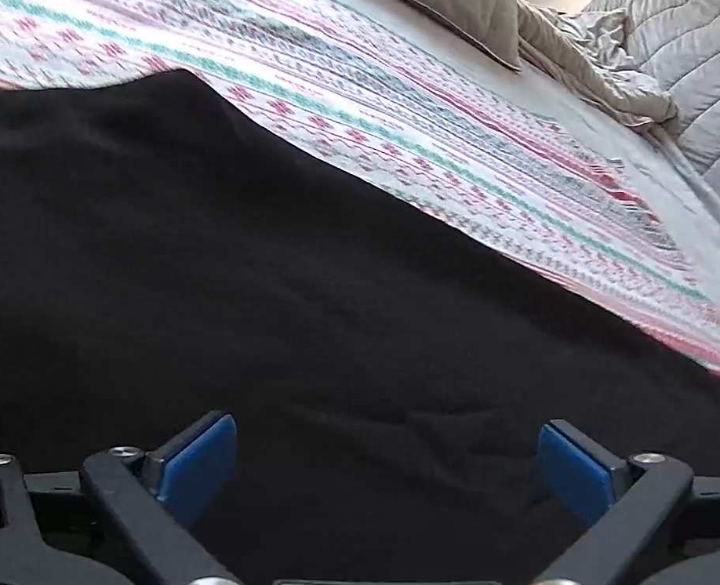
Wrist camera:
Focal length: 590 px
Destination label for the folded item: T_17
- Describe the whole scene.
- A gripper with blue pads is held over a large piece of black fabric. The fabric lies on a white cloth patterned with pink, green and grey bands, on what looks like a bed. Rumpled bedding and a quilted grey cover are visible at the top right.
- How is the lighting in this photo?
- Bright, daylight-like, with the black fabric very dark
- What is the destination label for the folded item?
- T_17
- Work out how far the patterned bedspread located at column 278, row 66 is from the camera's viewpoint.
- roughly 14.5 in
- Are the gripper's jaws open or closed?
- The gripper is open, with a wide gap between its two jaws.
